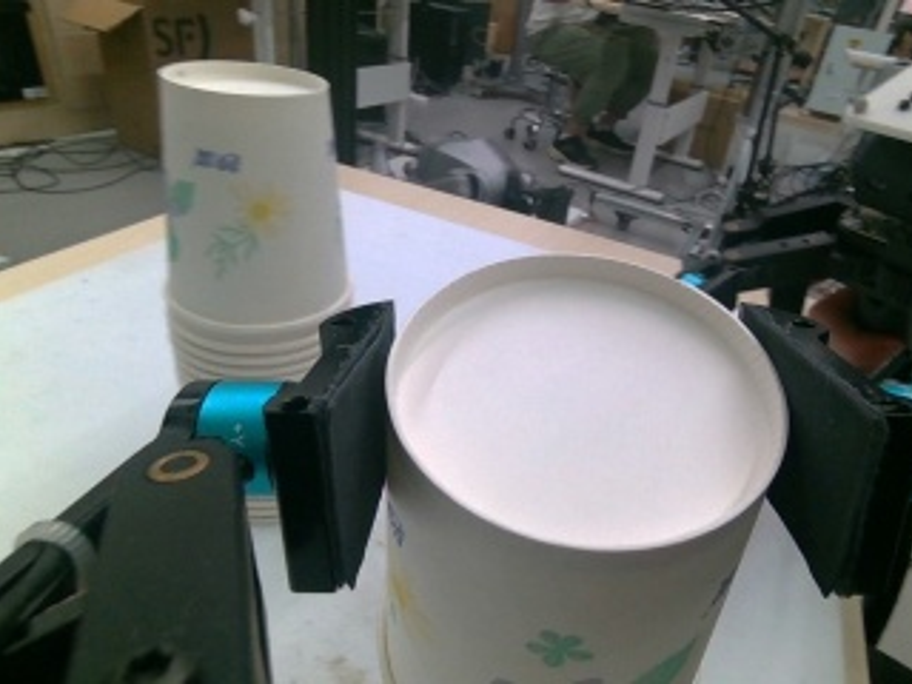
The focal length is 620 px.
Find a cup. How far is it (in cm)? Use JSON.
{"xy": [585, 428], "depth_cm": 9.0}
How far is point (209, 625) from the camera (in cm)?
4.9
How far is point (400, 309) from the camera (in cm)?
44.6
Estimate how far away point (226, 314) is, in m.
0.222
